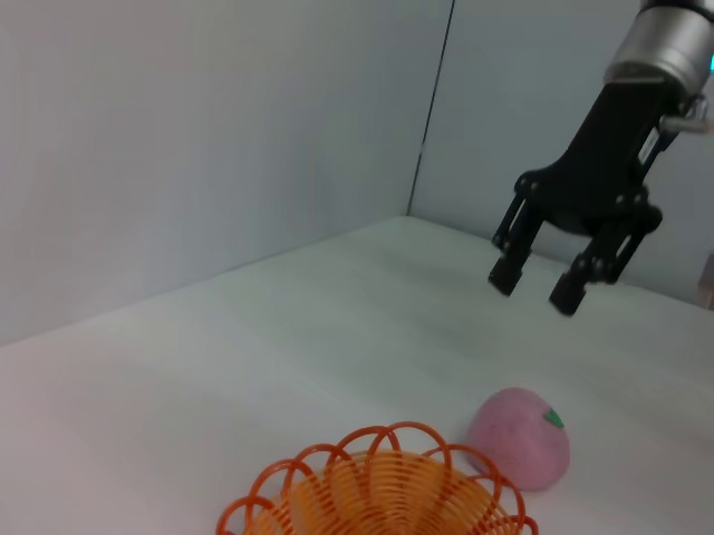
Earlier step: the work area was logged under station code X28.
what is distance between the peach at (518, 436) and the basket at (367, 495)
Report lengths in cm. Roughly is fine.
11
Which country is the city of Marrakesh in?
Morocco
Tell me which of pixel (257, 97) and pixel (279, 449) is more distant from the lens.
pixel (257, 97)
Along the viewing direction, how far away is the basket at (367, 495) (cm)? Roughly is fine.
34
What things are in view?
A robot gripper, a pink toy fruit, an orange basket, a white table and pale walls
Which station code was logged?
X28
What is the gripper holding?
Nothing
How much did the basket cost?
The photo can't tell me what the basket cost.
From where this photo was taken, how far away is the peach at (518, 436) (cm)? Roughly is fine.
40
